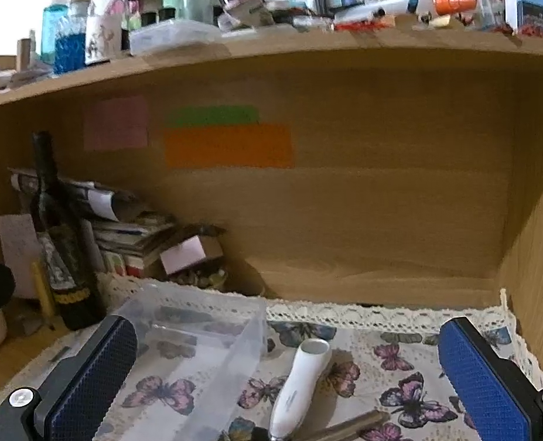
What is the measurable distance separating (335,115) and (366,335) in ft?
0.972

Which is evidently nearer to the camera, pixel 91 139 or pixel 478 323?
pixel 478 323

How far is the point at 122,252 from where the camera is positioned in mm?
497

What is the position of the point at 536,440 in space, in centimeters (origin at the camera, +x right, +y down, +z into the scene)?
(5.4, 4.6, 4.9)

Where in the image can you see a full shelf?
[284,58]

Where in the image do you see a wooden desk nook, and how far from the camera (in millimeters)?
(383, 218), 500 millimeters

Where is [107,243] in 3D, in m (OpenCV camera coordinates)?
(-0.241, 0.033, 0.492)

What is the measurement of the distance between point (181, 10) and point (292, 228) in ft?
1.128

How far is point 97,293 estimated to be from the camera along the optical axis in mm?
497

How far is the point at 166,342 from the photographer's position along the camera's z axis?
0.441 m

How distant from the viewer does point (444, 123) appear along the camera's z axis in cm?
43.5

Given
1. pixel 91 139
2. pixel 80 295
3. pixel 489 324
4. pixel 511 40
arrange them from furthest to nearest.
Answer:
pixel 91 139, pixel 80 295, pixel 489 324, pixel 511 40

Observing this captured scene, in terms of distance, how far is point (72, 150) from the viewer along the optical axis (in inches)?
23.81

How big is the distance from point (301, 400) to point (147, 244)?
1.034 feet

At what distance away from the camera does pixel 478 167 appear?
43.8 cm

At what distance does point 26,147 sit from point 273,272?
0.494 metres

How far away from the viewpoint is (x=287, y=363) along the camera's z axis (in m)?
0.404

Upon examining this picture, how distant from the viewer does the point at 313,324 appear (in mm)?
464
